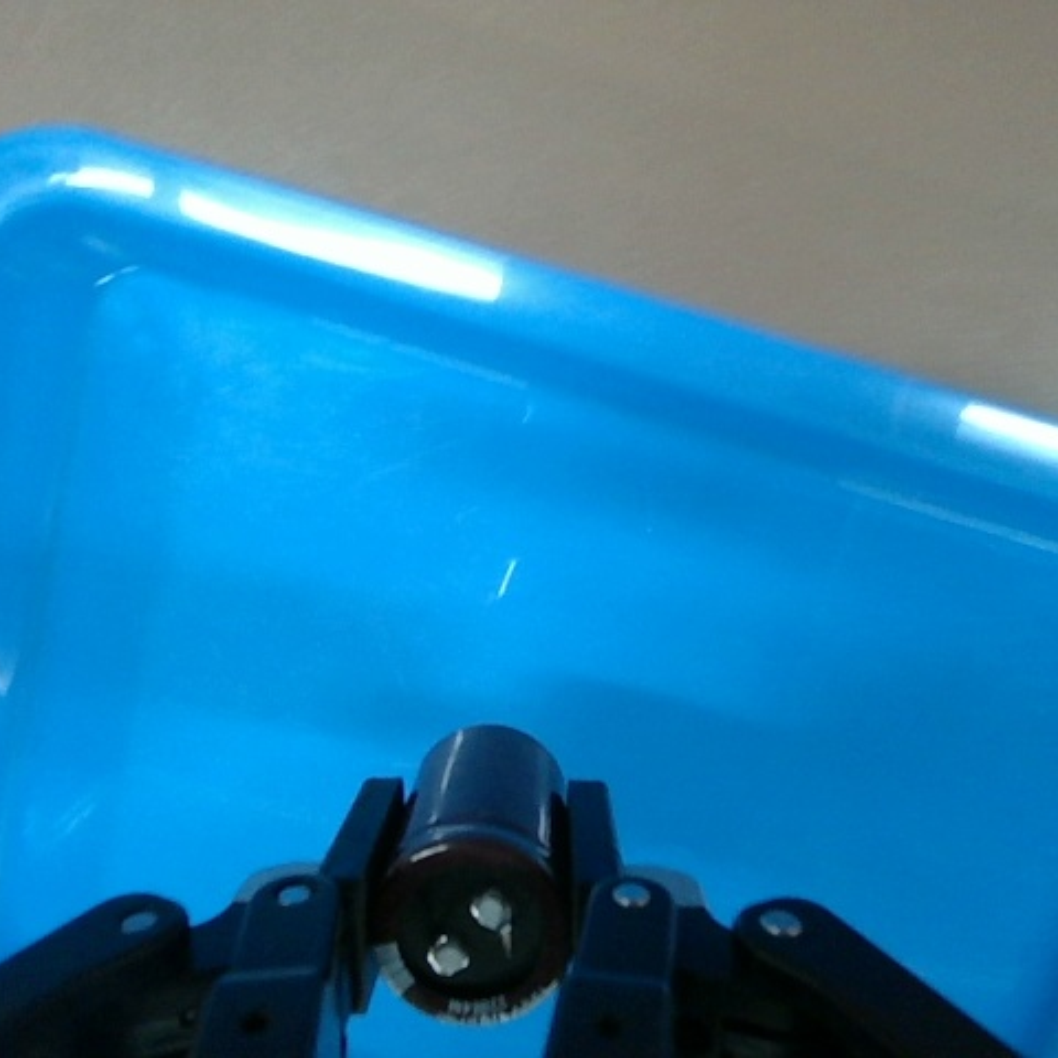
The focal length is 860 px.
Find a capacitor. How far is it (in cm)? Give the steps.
Position in the image: (472, 898)
Opposite edges: (386, 873), (558, 873)
Span in pixels = 558 − 386 = 172 px
True span ≈ 2.7 cm
Depth = focal length × true span ÷ span in pixels = 860 × 2.7 ÷ 172 = 13.5 cm
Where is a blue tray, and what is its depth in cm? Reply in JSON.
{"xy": [276, 486], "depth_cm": 20.3}
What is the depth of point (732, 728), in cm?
21.1
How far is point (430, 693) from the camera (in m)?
0.21
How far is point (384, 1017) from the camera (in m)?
0.23
